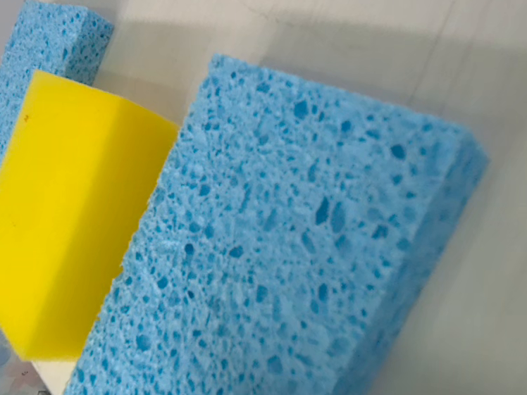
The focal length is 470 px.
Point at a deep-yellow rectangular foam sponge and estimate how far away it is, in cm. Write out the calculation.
Pixel: (87, 151)
Endpoints: (7, 337), (110, 93)
Span in the image = sqrt((110 - 7)^2 + (337 - 93)^2) = 265 px
True span ≈ 8.5 cm
Depth = focal length * true span / span in the image = 470 * 8.5 / 265 = 15.1 cm
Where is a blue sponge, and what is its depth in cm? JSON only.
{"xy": [317, 186], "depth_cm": 10.4}
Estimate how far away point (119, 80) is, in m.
0.199
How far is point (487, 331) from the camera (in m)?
0.093
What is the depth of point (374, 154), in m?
0.097
